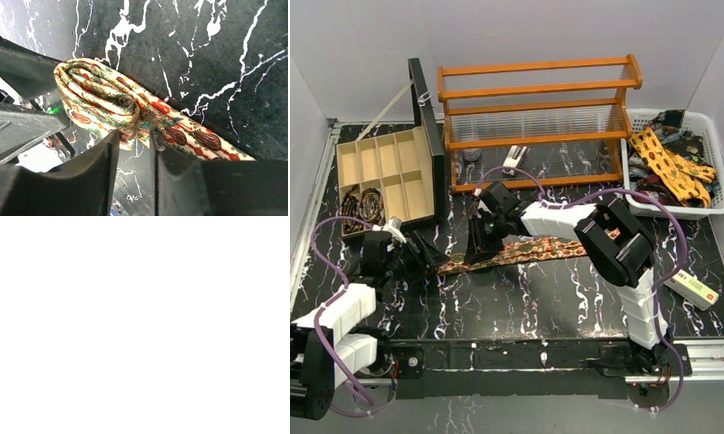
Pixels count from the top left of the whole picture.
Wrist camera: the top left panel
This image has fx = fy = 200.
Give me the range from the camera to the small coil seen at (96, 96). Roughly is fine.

approx. 6 in

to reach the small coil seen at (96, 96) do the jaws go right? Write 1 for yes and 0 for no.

0

